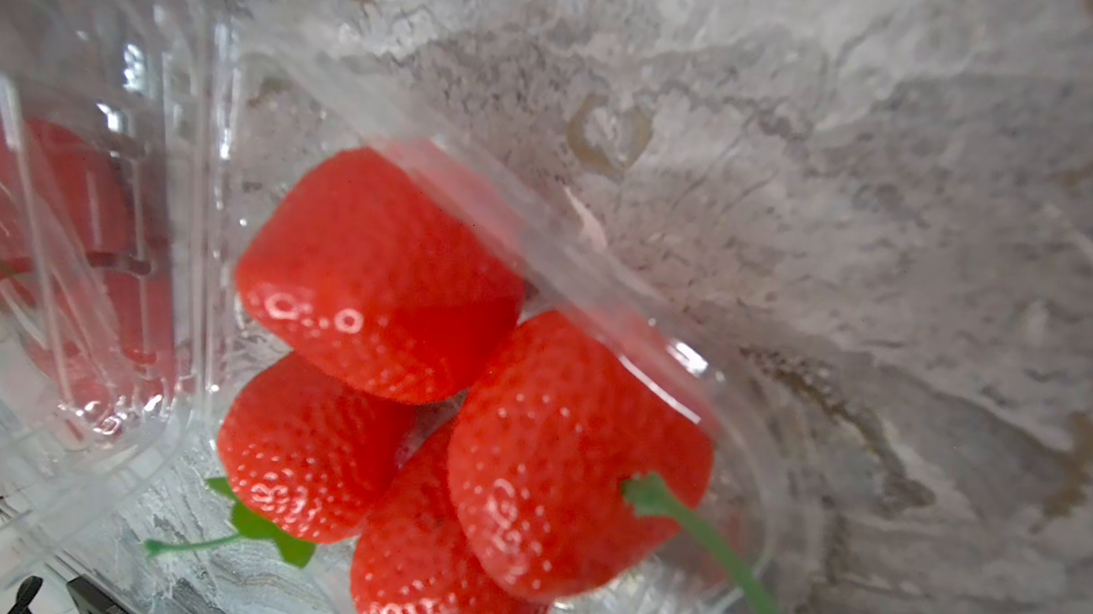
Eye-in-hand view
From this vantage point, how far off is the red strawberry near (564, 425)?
7.8 centimeters or so.
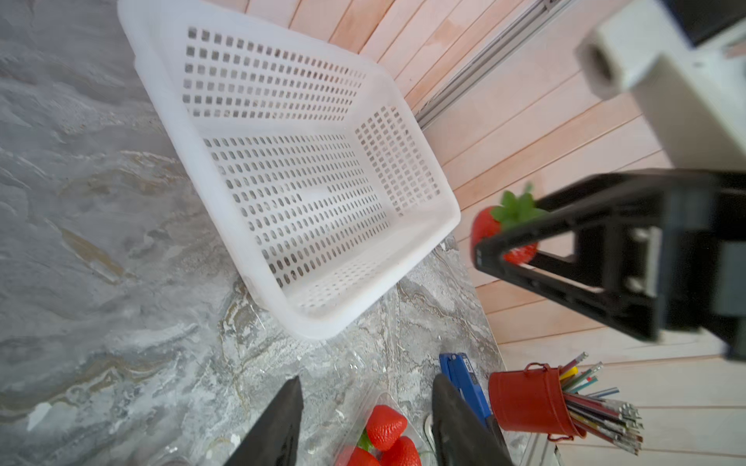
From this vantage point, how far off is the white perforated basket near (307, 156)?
37.1 centimeters or so.
